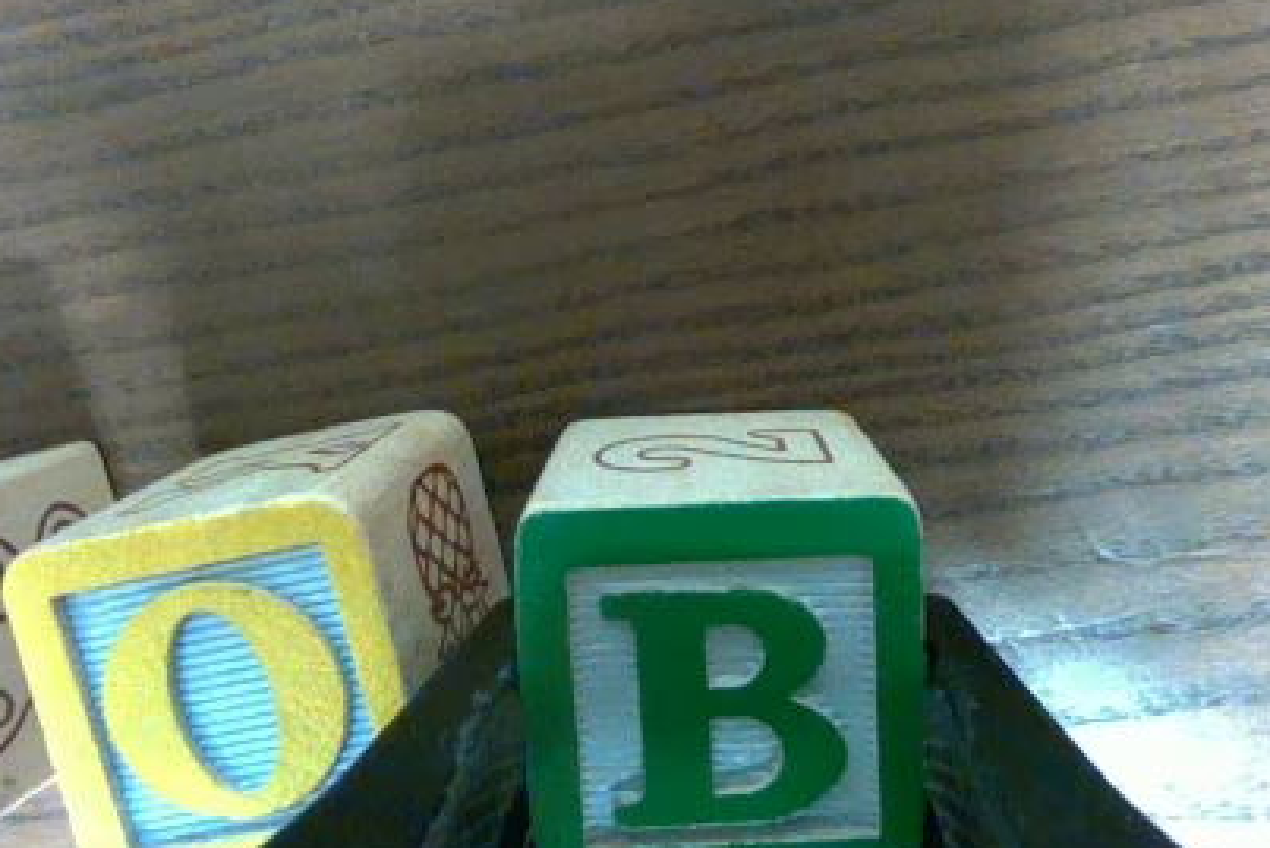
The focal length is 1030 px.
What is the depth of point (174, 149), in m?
0.106
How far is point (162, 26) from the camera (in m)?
0.105
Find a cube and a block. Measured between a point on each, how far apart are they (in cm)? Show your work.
Cube: at (237, 616), depth ~ 7.9 cm
Block: at (720, 524), depth ~ 7.6 cm
Offset in the image plane ~ 3.8 cm
Depth offset = 7.9 - 7.6 = 0.3 cm
Distance = sqrt(offset in the image plane**2 + depth offset**2) = sqrt(3.8**2 + 0.3**2) = 3.8 cm
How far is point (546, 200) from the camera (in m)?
0.105
